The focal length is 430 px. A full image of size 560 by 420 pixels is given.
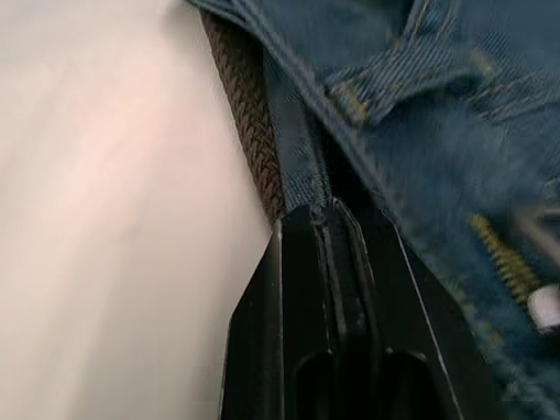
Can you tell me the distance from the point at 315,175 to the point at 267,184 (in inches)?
0.75

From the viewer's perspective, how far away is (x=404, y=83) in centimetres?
10.3

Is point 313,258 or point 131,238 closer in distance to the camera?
point 313,258

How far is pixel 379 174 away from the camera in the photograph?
95 millimetres

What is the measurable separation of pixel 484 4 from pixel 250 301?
132 millimetres

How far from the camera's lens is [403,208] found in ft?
0.298

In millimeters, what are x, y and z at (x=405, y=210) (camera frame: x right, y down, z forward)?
(27, 0, 92)

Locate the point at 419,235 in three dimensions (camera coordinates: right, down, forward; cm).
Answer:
(3.0, 0.5, 9.1)

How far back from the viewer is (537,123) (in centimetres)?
11.5

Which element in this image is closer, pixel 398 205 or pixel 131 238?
pixel 398 205

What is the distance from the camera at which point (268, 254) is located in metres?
0.072

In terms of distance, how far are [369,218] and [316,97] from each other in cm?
3.8

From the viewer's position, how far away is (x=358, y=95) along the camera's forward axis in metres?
0.100

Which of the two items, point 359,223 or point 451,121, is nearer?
point 359,223

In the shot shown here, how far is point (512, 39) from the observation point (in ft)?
0.439

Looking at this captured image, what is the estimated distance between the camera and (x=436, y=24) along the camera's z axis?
0.130 meters

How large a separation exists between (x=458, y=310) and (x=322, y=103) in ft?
0.186
